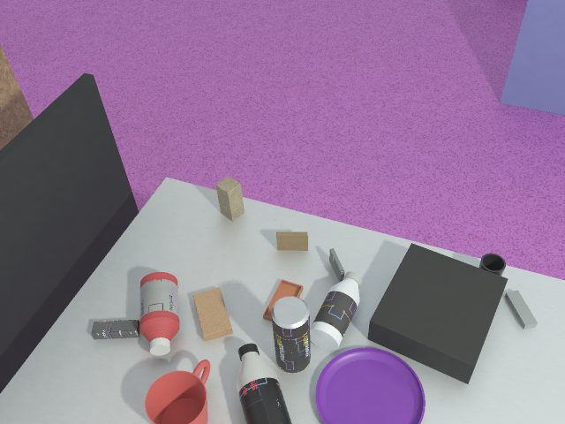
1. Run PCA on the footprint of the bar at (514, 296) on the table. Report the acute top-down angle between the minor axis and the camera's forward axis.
78 deg.
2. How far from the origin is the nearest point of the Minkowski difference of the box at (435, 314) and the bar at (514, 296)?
0.8 centimeters.
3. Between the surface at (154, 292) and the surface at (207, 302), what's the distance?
8.9 centimeters.
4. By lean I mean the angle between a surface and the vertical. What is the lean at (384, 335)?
0 deg.
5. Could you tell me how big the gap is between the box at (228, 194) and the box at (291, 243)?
10.7 centimeters.
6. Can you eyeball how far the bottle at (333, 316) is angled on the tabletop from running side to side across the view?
64 deg.
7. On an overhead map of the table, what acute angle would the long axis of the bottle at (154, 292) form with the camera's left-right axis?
81 deg.
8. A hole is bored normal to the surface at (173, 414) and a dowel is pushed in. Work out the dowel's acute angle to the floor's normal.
0 deg.
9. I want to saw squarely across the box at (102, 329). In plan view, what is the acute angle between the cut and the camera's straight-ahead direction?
1 deg.
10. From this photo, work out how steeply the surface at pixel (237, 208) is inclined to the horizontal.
90 deg.
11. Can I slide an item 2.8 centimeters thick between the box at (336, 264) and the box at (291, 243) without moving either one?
Yes.
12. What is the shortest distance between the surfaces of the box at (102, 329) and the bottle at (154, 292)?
0.8 centimeters.
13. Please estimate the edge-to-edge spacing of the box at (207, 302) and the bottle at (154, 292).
2.4 centimeters.
